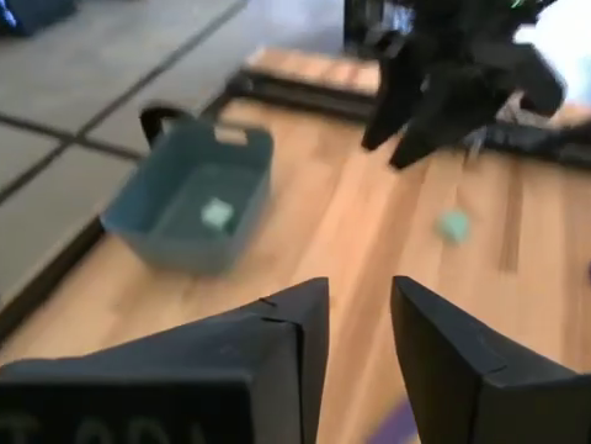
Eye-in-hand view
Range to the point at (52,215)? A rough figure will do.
1.8 metres

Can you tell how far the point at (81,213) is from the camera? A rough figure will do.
1.8 metres

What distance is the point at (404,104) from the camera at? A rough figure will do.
0.3 metres

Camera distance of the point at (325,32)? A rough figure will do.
2.8 metres

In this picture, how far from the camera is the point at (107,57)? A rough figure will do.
2.7 metres

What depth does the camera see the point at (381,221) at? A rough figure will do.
0.5 metres

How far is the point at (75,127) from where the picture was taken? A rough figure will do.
2.2 metres

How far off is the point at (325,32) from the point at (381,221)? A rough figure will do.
2.6 metres

